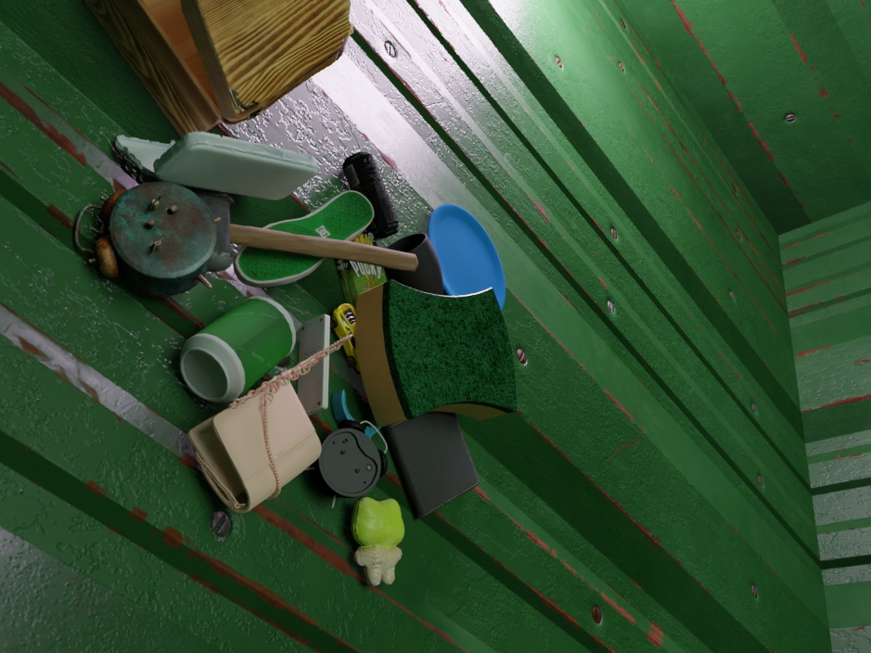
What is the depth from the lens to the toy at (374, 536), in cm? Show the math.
Edges: (376, 499), (376, 586)
Real span across the line of sight ≈ 11.5 cm
Span in the image = 586 − 499 = 87 px
Focal length ≈ 850 px
Depth = focal length × real span ÷ span in the image = 850 × 11.5 ÷ 87 = 112.4 cm
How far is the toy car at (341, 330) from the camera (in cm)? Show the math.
Edges: (348, 303), (350, 366)
Real span across the line of sight ≈ 9.1 cm
Span in the image = √((350 − 348)² + (366 − 303)²) = 63 px
Depth = focal length × real span ÷ span in the image = 850 × 9.1 ÷ 63 = 122.8 cm
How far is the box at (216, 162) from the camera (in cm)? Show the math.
Edges: (113, 141), (318, 173)
Real span across the line of sight ≈ 25.6 cm
Span in the image = √((318 − 113)² + (173 − 141)²) = 207 px
Depth = focal length × real span ÷ span in the image = 850 × 25.6 ÷ 207 = 105.1 cm
